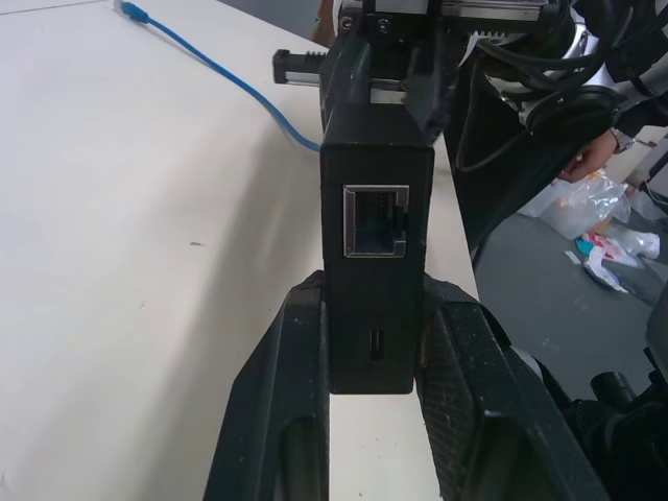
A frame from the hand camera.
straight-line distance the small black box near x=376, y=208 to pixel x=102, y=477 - 13.3 centimetres
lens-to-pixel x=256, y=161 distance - 32.2 centimetres
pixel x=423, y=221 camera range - 7.9 centimetres
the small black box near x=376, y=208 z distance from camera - 7.7 centimetres
